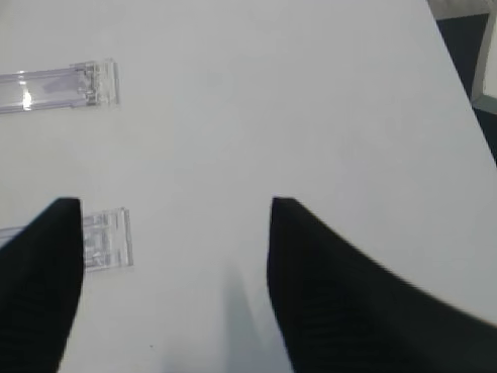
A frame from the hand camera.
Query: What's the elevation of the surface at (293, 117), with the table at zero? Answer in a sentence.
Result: Its height is 0.0cm.
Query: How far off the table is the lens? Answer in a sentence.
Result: The camera is at 33.8cm.
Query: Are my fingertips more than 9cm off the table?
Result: yep
